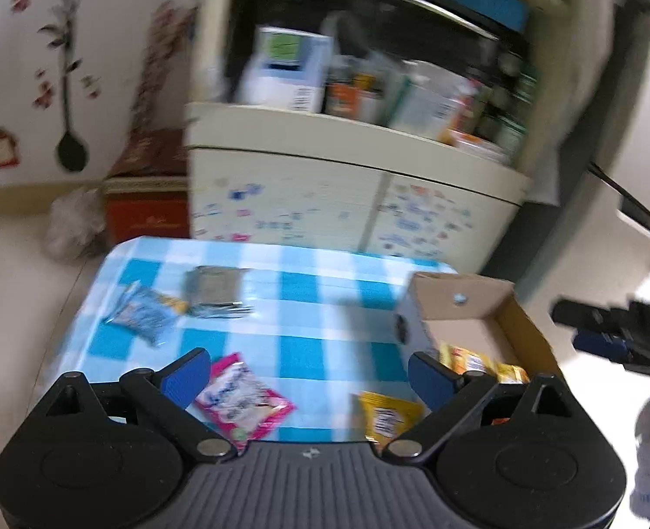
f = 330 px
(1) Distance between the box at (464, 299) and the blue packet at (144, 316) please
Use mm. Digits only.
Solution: 403
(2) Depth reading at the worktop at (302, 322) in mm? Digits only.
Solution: 383
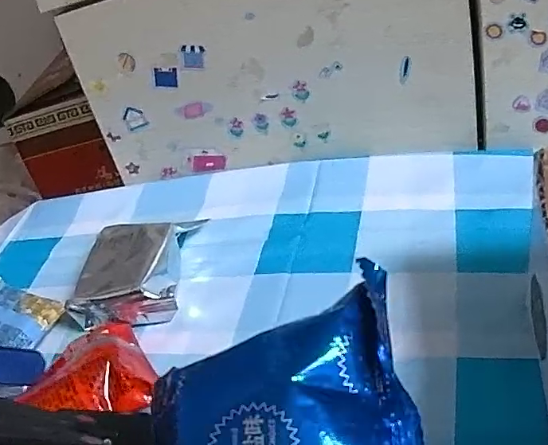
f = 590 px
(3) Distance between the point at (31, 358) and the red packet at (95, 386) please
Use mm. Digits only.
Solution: 50
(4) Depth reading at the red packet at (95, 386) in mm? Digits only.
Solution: 239
